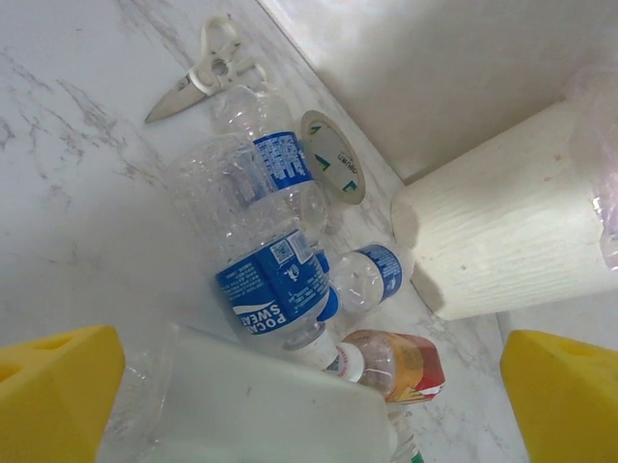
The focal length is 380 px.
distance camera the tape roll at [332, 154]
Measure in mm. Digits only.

407

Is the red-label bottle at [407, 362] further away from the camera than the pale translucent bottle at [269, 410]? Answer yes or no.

Yes

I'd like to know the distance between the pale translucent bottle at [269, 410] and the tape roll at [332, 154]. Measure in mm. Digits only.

286

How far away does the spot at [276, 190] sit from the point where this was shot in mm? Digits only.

273

